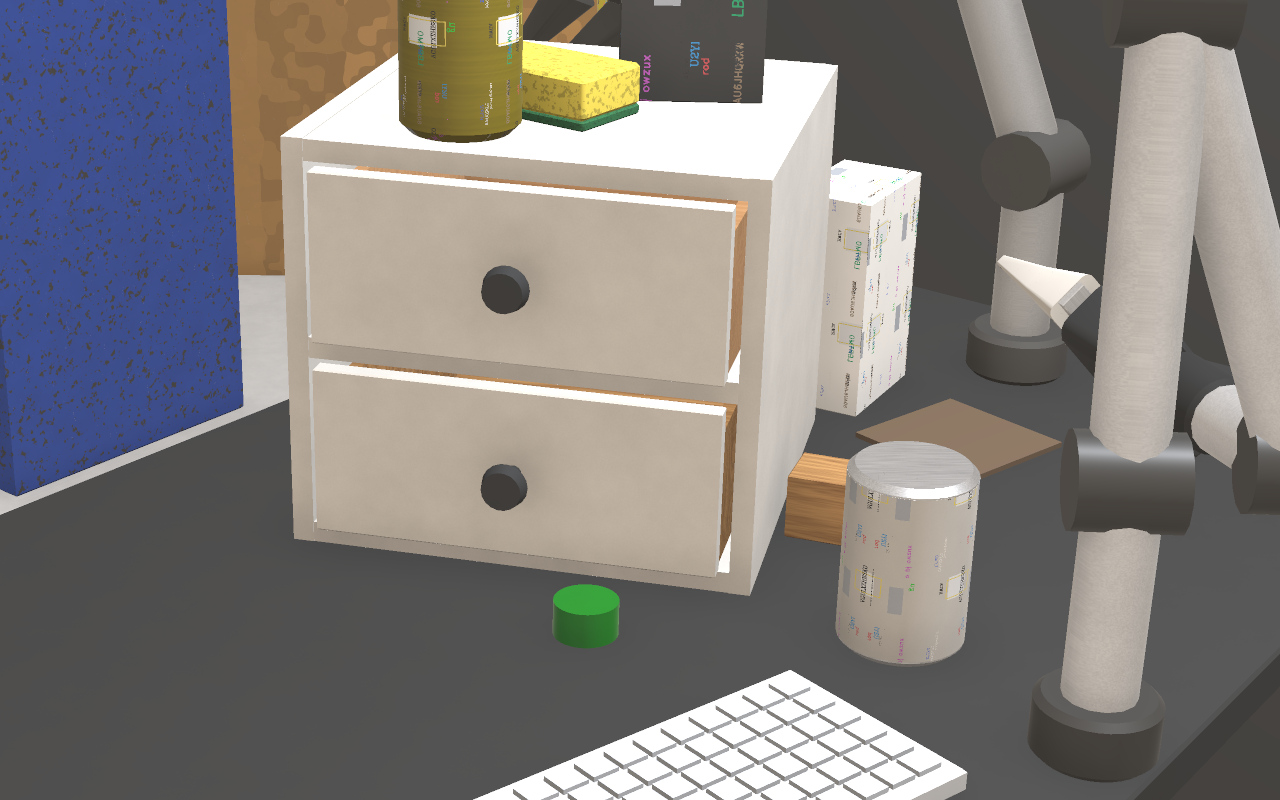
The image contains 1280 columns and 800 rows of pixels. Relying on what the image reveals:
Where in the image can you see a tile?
[965, 435]

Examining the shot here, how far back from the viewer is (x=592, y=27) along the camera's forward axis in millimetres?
1851

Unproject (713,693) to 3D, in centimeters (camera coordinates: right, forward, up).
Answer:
(4.0, 118.8, -16.1)

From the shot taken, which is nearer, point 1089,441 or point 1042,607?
point 1089,441

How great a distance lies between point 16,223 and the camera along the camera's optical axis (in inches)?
129.35

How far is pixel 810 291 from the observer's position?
143.8 centimetres

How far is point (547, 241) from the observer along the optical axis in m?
1.228

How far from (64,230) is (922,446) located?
239.2 centimetres

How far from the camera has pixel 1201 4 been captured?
3.267 ft

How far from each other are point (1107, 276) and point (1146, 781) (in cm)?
26.7

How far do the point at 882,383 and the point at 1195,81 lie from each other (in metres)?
0.602

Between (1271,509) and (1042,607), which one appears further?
(1042,607)

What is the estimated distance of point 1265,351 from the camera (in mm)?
1085

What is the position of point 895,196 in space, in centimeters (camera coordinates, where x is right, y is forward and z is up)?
(18.1, 153.7, 14.4)

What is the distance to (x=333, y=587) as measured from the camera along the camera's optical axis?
1.291 m

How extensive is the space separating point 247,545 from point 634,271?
311mm

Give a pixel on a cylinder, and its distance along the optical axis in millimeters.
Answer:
(585,616), 1223 millimeters

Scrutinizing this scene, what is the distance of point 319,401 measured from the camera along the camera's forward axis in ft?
4.256

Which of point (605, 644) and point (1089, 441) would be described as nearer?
point (1089, 441)
